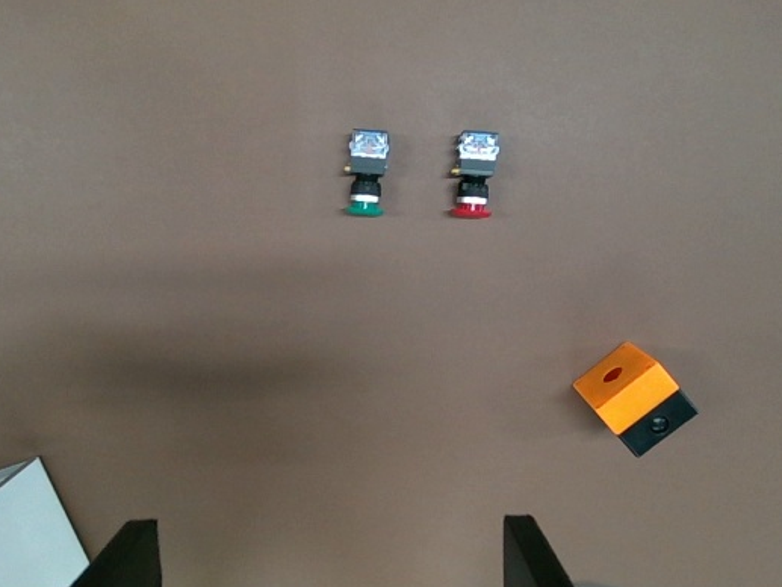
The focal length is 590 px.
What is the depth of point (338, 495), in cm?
65.3
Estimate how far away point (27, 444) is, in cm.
65.1
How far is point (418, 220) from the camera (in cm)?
58.0
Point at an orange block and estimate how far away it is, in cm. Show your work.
Position in the image: (628, 383)
Edge pixels: (594, 410), (657, 361)
Size in the image = sqrt((657 - 594)^2 + (410 - 361)^2) = 80 px
Actual size: about 7.2 cm
Depth = focal length * actual size / size in the image = 590 * 7.2 / 80 = 53.1 cm
